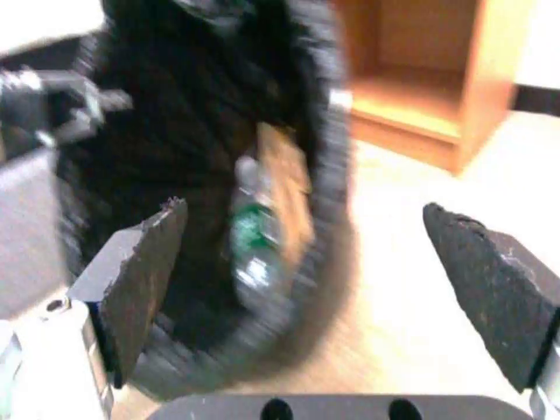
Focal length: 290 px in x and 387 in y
The spot at (14, 287) appears at a camera distance of 19.2 inches.
The spot at (364, 144) appears at a camera distance of 29.2 inches.
The spot at (438, 168) appears at a camera distance of 24.3 inches.
The spot at (434, 24) appears at a camera distance of 31.2 inches.
The spot at (420, 137) appears at a camera distance of 24.7 inches.
The spot at (119, 360) appears at a camera distance of 3.0 inches.
The distance of the spot at (119, 360) from the spot at (438, 168) is about 26.6 inches.
The camera is separated from the spot at (530, 146) by 24.3 inches.
